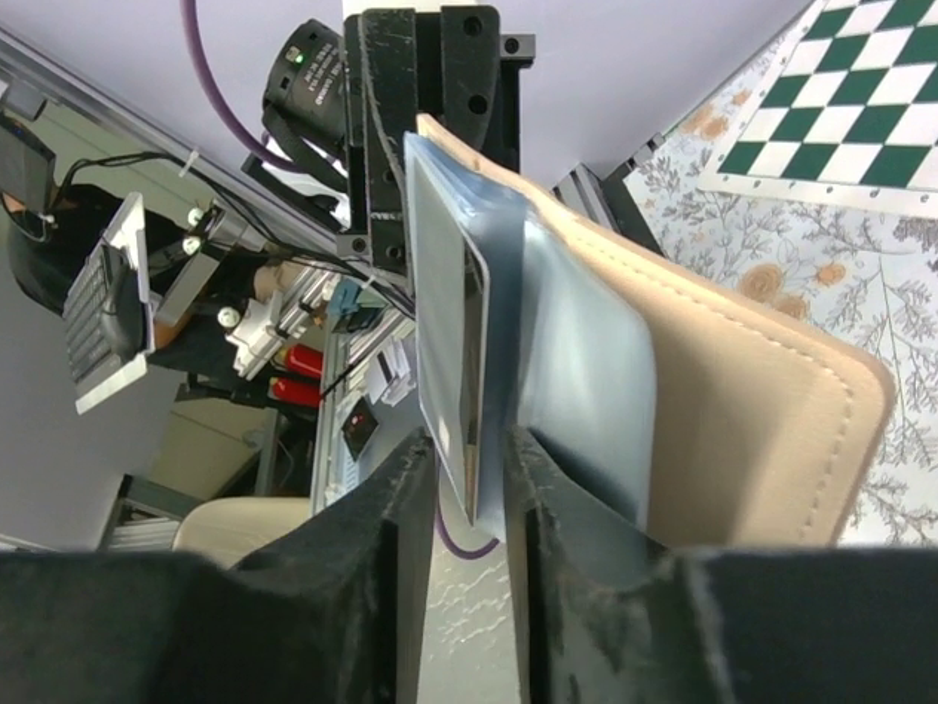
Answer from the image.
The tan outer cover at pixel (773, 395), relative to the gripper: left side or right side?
right
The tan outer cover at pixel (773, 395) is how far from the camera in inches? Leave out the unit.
3.1
